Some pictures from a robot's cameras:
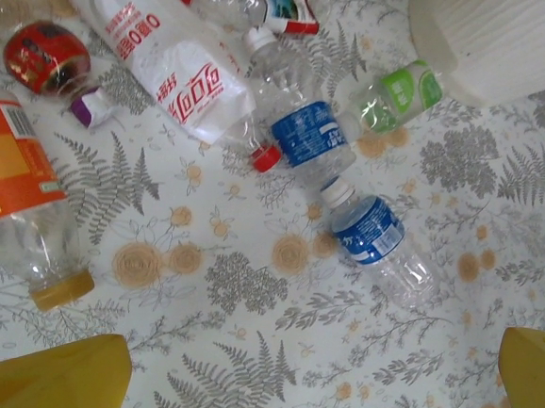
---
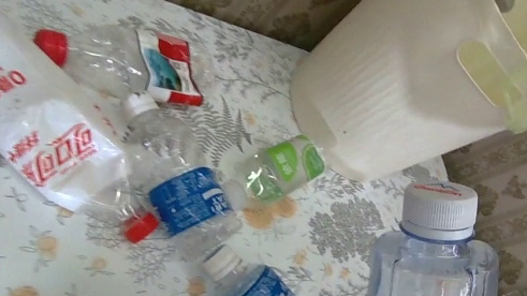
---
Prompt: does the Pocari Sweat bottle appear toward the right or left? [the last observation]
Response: left

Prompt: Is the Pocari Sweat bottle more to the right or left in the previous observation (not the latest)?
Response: right

